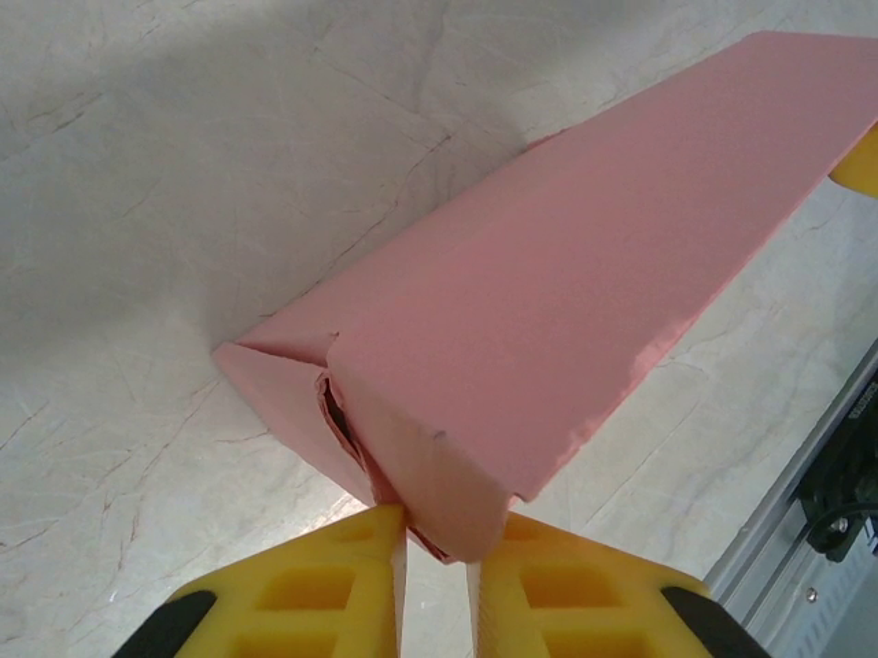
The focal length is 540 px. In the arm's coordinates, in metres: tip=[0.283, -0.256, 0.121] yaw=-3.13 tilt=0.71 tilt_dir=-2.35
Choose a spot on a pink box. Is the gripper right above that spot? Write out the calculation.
Pink box: pixel (443, 373)
Spot straight below the gripper: (435, 534)
Offset right in the picture ~ -0.009 m
Offset up in the picture ~ 0.029 m
Picture right, in the arm's axes = (cos(yaw), sin(yaw)) = (cos(-3.13), sin(-3.13)) = (-1.000, -0.012)
Picture up, in the arm's axes = (-sin(yaw), cos(yaw)) = (0.012, -1.000)
Move = offset right * picture right + offset up * picture up = -0.009 * (-1.000, -0.012) + 0.029 * (0.012, -1.000) = (0.009, -0.029) m
New position = tip + move = (0.283, -0.256) + (0.009, -0.029) = (0.292, -0.285) m
Length of the move = sqrt(0.009**2 + (-0.029)**2) = 0.030 m
Lined up (within 0.02 m)? 0.030 >= 0.02, so no
